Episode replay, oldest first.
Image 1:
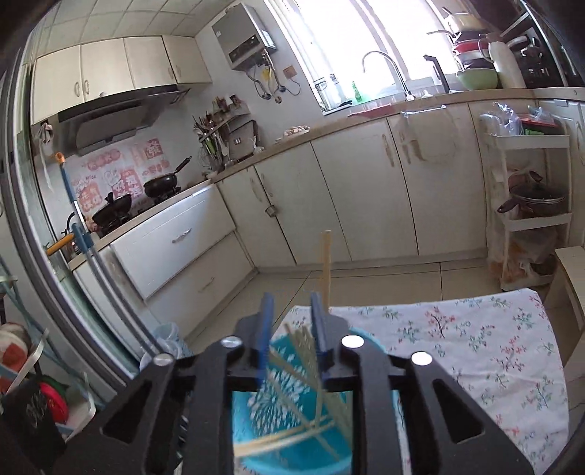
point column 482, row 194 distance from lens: 678mm
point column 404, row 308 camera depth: 343mm
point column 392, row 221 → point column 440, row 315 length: 755mm
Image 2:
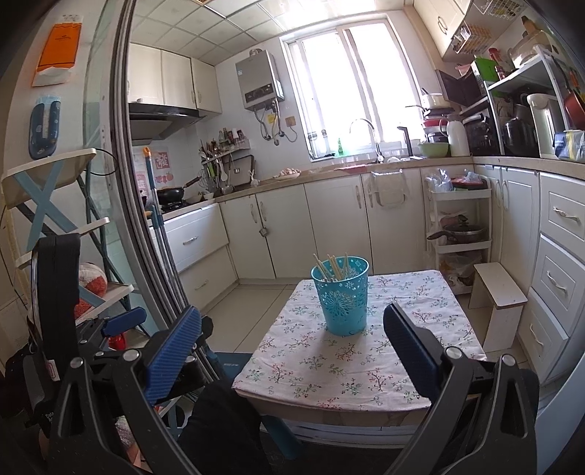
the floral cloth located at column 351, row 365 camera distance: 397mm
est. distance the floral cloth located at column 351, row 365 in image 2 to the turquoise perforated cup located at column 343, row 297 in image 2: 144mm
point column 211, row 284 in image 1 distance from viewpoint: 1308mm
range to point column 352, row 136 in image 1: 862mm
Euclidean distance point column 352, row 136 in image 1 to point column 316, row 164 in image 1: 220mm
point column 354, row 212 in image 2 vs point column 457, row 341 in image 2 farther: point column 354, row 212 in image 2
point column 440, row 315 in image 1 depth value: 292mm
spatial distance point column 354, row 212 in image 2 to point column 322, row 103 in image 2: 1108mm
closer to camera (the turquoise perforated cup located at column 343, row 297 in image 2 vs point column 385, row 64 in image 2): the turquoise perforated cup located at column 343, row 297 in image 2
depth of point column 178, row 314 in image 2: 594mm
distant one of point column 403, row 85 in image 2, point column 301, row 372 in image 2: point column 403, row 85 in image 2
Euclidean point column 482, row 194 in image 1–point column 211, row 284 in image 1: 1514mm
